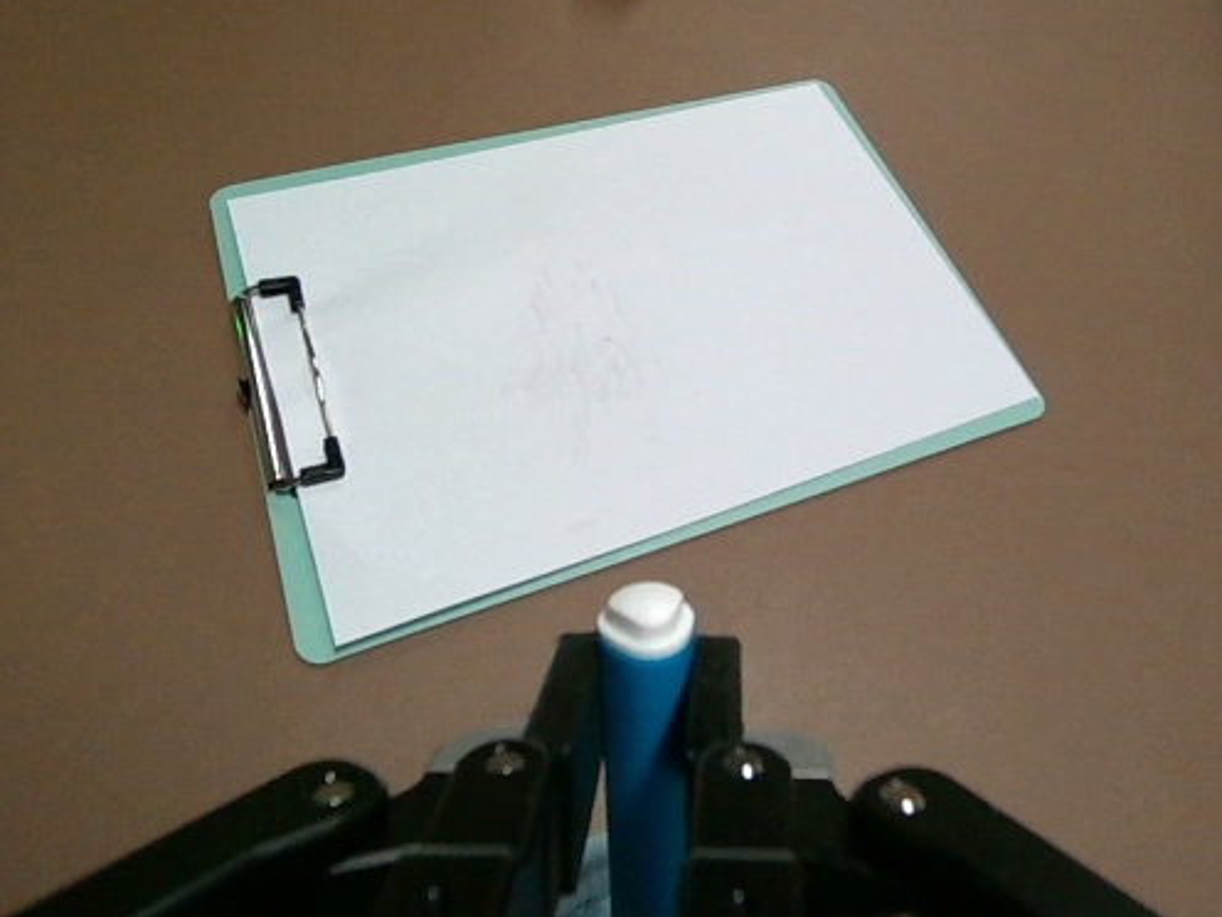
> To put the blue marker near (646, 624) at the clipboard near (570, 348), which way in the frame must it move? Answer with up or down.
up
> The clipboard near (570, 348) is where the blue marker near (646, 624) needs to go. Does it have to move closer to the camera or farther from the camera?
farther
